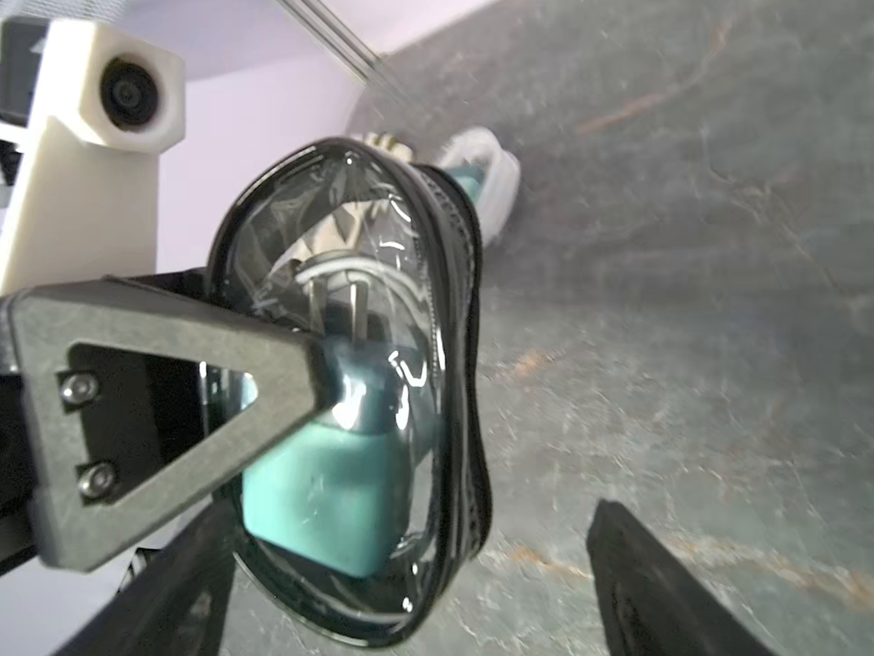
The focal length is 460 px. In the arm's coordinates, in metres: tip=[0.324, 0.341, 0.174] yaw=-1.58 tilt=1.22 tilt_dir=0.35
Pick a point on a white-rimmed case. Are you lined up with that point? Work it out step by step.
White-rimmed case: pixel (483, 174)
Where the gripper would land if lowered straight down: (687, 577)
Offset right in the picture ≈ -0.056 m
Offset up in the picture ≈ 0.244 m
Picture right, in the arm's axes = (cos(yaw), sin(yaw)) = (cos(-1.58), sin(-1.58)) = (-0.009, -1.000)
Picture up, in the arm's axes = (-sin(yaw), cos(yaw)) = (1.000, -0.009)
Move = offset right * picture right + offset up * picture up = -0.056 * (-0.009, -1.000) + 0.244 * (1.000, -0.009) = (0.245, 0.054) m
Target = tip + move = (0.324, 0.341) + (0.245, 0.054) = (0.569, 0.395) m
Length of the move = sqrt(0.245^2 + 0.054^2) = 0.251 m
Lined up (within 0.02 m)? 0.251 >= 0.02, so no
